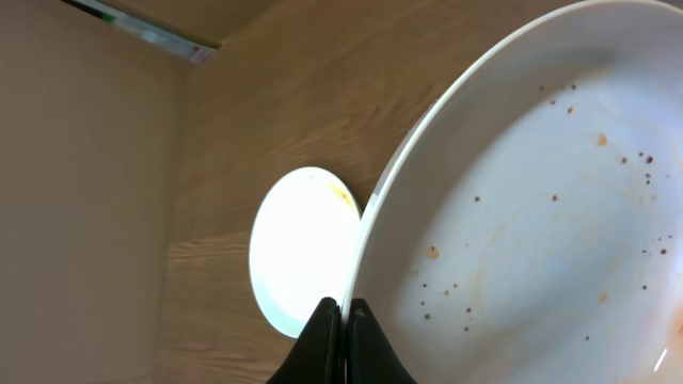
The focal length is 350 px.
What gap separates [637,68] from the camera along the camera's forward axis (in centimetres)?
13.0

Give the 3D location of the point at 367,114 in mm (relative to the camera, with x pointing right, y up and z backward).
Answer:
(28, 86, -381)

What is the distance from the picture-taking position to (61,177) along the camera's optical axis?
0.579m

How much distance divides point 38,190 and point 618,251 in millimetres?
735

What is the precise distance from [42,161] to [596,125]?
28.83 inches

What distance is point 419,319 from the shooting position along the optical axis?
12.6 cm

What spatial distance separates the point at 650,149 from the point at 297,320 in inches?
13.38

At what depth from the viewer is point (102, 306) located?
23.40 inches

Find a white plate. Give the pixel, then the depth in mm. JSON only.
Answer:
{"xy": [534, 203], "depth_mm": 134}

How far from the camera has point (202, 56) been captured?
0.738 metres

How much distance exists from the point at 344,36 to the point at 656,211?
0.372 meters

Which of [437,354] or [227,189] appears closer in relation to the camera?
[437,354]

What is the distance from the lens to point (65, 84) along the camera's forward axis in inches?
23.62

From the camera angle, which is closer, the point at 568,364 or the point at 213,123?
the point at 568,364

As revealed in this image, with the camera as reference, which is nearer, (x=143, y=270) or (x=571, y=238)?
(x=571, y=238)

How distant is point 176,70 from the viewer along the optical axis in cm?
74.5

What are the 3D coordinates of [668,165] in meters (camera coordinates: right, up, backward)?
(0.138, 0.012, -0.145)

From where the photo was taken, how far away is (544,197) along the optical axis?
13.5cm
